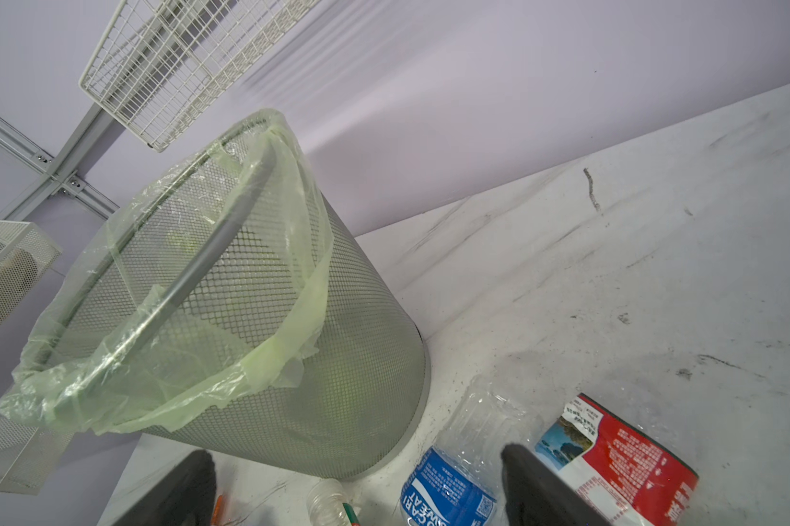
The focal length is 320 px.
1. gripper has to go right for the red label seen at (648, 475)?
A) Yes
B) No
A
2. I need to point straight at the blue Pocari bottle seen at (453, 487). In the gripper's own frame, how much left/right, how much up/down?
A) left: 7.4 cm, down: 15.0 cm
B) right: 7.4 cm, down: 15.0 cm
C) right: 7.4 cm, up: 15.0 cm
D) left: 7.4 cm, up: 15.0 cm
B
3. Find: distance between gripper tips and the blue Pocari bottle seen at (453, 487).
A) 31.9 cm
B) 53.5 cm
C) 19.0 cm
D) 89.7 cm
C
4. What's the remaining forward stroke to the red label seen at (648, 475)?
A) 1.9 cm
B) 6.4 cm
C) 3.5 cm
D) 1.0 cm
B
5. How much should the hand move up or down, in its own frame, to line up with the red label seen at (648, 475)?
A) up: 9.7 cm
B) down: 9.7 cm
B
